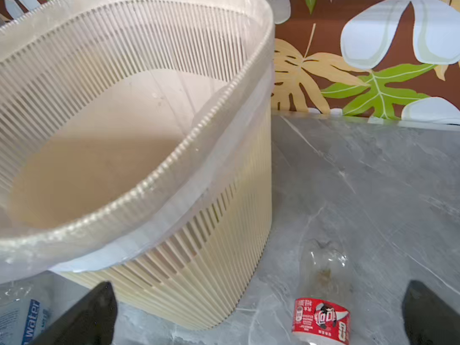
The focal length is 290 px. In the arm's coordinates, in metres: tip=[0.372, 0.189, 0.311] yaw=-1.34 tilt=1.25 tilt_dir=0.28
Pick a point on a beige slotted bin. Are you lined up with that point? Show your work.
Beige slotted bin: pixel (75, 153)
Spot straight below the gripper: below the image
Offset right in the image ≈ -0.222 m
Offset up in the image ≈ 0.186 m
Image right, in the arm's axes = (cos(yaw), sin(yaw)) = (cos(-1.34), sin(-1.34)) = (0.229, -0.973)
Image up, in the arm's axes = (-sin(yaw), cos(yaw)) = (0.973, 0.229)
Move = offset right × image right + offset up × image up = -0.222 × (0.229, -0.973) + 0.186 × (0.973, 0.229) = (0.130, 0.259) m
New position = tip + move = (0.372, 0.189) + (0.130, 0.259) = (0.502, 0.448) m
Distance to move = √(0.130² + 0.259²) = 0.290 m
Lined up (within 0.02 m)? 0.290 ≥ 0.02, so no
